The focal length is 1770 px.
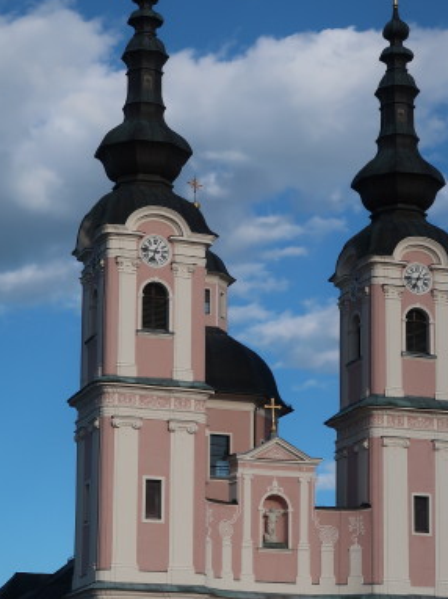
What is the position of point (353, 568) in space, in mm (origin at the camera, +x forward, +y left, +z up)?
(63470, -4650, -9660)

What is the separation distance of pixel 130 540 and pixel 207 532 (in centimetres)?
359

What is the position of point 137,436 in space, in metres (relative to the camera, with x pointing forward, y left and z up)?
(60.91, 2.99, -4.71)

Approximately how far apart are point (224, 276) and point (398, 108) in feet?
46.9

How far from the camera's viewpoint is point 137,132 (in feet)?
210

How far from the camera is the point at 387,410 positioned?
209 feet

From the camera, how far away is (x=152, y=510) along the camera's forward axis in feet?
199

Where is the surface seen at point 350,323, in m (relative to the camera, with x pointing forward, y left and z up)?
(67.05, -4.77, -0.92)

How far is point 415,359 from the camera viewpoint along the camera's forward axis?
64985mm

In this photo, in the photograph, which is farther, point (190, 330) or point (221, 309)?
point (221, 309)

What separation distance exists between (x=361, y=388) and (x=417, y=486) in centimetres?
432

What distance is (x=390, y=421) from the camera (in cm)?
6390

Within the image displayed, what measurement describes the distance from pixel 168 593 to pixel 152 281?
1097 centimetres

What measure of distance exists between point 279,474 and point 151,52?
16113 millimetres

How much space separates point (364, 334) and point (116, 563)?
13.1m

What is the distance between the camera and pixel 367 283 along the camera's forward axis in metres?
65.4

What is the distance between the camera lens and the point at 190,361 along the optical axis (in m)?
62.2

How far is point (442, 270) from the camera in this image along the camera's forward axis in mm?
65802

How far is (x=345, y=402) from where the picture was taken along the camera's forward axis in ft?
219

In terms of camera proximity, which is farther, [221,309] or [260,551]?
[221,309]

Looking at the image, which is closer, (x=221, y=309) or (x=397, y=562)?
(x=397, y=562)
